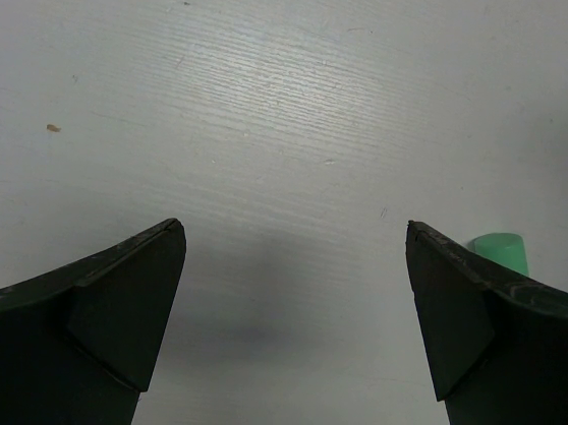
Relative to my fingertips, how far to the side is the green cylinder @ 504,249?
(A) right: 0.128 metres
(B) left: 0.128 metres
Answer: (A) right: 0.128 metres
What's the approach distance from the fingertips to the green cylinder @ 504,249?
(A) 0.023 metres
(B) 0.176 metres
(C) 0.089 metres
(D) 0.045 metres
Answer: (D) 0.045 metres
